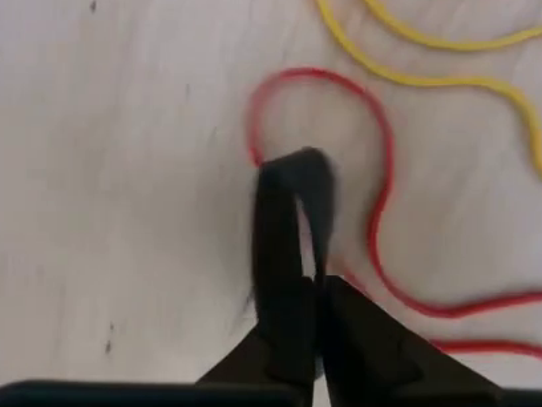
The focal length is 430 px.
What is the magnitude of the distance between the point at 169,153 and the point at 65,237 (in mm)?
40

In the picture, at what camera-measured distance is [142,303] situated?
0.416 feet

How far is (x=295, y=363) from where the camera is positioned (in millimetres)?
62

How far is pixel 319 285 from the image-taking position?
9.9cm

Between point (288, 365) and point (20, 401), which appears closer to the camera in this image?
point (20, 401)

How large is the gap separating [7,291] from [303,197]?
9.4 centimetres

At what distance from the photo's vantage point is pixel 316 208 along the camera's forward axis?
0.386ft

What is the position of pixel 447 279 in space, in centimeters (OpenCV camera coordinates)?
(5.0, 2.2, 12.3)

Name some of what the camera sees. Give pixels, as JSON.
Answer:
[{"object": "red rubber band", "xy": [376, 249]}]

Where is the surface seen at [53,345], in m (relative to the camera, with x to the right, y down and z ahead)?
(-0.068, 0.044, 0.130)

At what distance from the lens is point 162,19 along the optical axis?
4.34 inches

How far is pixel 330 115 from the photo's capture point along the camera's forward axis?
0.376ft

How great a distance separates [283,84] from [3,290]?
0.103 meters

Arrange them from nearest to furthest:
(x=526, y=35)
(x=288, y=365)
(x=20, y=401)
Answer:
1. (x=20, y=401)
2. (x=288, y=365)
3. (x=526, y=35)

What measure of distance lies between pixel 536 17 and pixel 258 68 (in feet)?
0.229

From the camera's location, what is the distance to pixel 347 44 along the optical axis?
0.362 ft

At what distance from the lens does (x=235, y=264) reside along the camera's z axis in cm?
12.3

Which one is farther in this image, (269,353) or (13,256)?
(13,256)
